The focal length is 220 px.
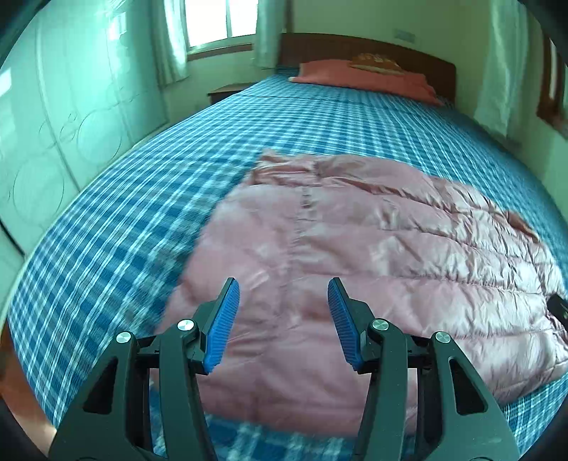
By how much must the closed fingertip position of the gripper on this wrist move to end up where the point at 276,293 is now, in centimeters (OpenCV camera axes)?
(-0.7, 1.5, 3.6)

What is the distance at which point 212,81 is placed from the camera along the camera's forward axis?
5.532 ft

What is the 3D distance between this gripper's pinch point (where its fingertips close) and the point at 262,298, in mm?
42

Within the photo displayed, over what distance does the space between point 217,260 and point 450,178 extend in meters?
0.48

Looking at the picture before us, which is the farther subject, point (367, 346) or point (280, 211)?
point (280, 211)

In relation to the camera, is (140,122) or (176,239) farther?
(140,122)

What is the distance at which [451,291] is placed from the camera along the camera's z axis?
0.504 ft

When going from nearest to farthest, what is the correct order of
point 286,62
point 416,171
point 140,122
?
point 416,171
point 286,62
point 140,122

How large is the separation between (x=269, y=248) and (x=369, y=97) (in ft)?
3.47

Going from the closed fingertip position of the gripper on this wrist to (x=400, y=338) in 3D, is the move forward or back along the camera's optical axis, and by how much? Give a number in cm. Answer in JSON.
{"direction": "back", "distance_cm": 6.7}

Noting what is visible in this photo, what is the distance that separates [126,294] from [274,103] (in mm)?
783

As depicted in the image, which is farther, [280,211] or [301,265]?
[280,211]

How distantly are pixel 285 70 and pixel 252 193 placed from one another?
5.532 ft

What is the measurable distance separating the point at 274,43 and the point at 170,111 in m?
1.45

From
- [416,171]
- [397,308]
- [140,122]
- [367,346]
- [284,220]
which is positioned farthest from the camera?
[140,122]

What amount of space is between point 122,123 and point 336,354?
2326mm

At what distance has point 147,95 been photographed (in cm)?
161.8

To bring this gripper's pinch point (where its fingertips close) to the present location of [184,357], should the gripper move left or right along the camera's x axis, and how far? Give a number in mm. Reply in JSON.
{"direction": "left", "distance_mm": 32}

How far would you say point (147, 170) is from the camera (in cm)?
38.2

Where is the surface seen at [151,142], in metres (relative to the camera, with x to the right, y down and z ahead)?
(-0.377, -0.247, 0.499)

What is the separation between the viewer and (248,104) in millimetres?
734

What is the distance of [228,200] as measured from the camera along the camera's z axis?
0.24 meters

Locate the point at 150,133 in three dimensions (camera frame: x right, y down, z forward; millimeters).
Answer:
(-1440, -1031, 1854)

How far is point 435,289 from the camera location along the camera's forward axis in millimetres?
158

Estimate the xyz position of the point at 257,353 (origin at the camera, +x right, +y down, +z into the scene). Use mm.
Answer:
(-19, 85, 131)

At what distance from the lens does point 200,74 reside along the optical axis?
5.399 feet

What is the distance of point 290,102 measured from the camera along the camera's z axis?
736mm
